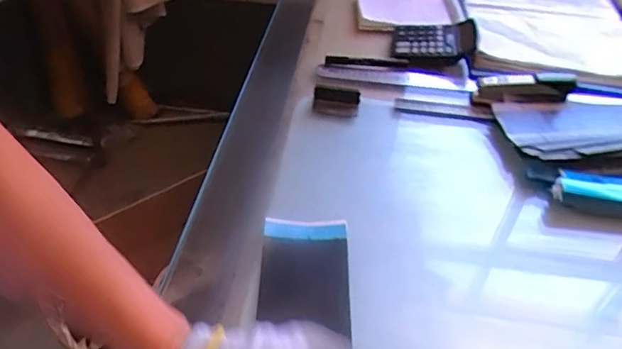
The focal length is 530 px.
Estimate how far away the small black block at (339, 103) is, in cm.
81.8
